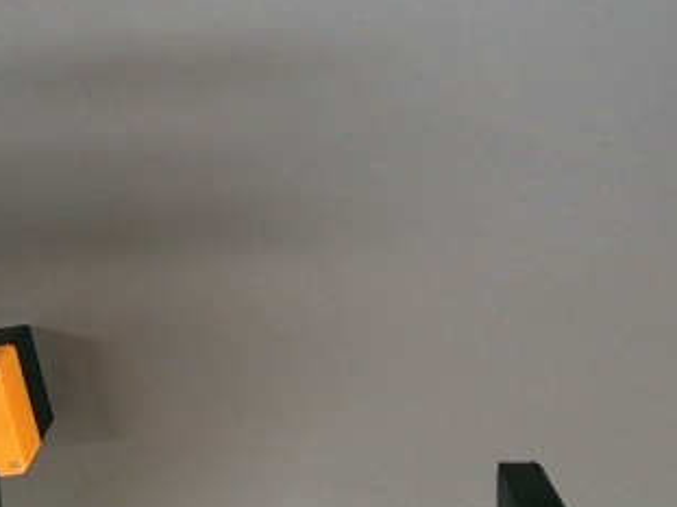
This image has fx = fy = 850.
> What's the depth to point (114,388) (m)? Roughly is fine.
0.60 meters
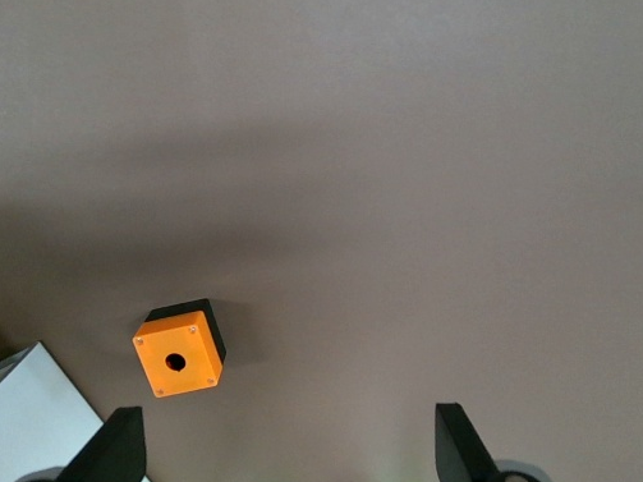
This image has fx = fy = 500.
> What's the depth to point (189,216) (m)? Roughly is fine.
0.54 meters
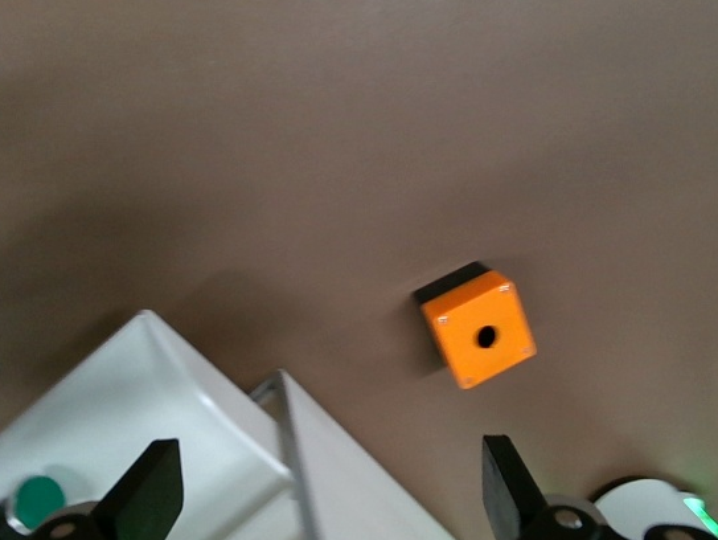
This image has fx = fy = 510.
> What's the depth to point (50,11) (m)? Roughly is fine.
0.35 meters
